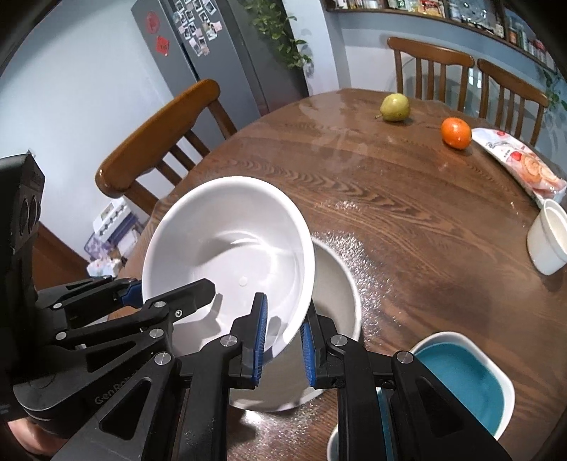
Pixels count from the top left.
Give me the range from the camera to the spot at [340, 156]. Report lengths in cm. ~30.8 cm
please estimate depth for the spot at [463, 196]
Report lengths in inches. ~8.4 in
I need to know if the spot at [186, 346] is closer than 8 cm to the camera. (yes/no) No
